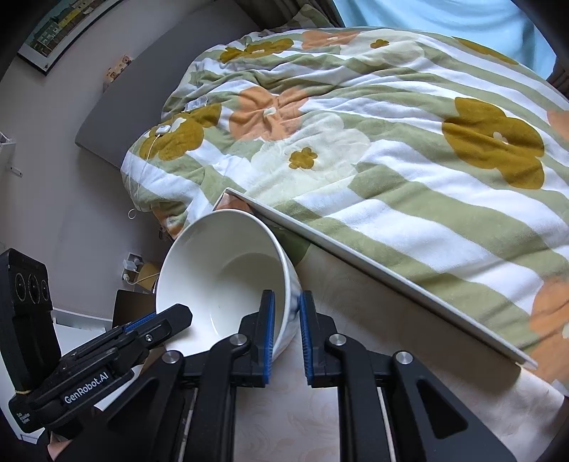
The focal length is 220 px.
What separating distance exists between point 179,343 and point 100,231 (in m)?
1.039

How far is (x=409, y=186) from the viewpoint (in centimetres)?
31.0

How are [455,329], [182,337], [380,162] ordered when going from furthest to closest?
1. [380,162]
2. [182,337]
3. [455,329]

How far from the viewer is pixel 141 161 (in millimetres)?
543

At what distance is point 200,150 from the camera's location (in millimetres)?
518

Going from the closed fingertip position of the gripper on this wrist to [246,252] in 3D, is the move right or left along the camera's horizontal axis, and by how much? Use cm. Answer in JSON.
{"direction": "left", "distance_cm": 3.2}

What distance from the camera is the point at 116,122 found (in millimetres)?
569

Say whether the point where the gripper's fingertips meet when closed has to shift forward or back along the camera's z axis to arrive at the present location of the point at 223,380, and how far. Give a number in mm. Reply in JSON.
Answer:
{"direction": "back", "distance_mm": 74}

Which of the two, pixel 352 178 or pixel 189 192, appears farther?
pixel 189 192

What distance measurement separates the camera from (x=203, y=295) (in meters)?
0.168

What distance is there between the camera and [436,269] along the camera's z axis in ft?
0.811

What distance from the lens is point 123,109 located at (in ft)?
1.852

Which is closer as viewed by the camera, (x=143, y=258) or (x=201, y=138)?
(x=201, y=138)

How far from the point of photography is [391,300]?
4.68 inches

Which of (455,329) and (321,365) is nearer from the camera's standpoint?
(321,365)

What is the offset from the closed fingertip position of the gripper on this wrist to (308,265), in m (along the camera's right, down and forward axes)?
(0.015, -0.021, 0.023)

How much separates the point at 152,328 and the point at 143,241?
1083 mm

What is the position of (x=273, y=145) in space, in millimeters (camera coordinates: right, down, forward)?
(-29, -235, 489)

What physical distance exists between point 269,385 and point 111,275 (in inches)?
46.59

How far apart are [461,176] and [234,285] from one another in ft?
1.280

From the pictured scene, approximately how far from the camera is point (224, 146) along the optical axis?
54.6 cm

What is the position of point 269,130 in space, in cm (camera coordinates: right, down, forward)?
(-4.2, -29.5, 51.7)

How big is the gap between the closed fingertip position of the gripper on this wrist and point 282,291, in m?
0.024

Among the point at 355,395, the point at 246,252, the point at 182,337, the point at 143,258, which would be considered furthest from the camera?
the point at 143,258

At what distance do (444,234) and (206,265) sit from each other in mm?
304

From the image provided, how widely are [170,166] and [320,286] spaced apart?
54.3 centimetres

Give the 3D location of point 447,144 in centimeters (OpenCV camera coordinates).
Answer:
(30.3, -18.4, 29.4)
